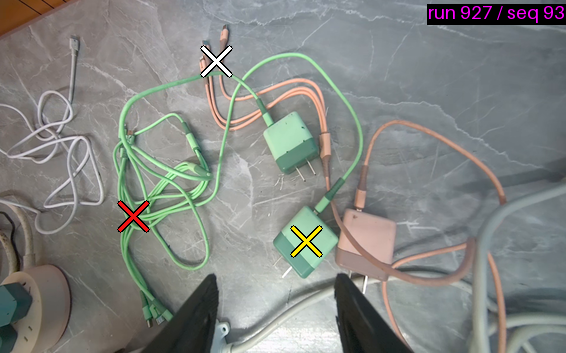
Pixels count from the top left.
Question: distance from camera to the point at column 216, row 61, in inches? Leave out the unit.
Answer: 10

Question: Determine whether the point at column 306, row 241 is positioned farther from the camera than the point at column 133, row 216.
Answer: No

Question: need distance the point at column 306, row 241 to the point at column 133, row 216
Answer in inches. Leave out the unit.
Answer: 8

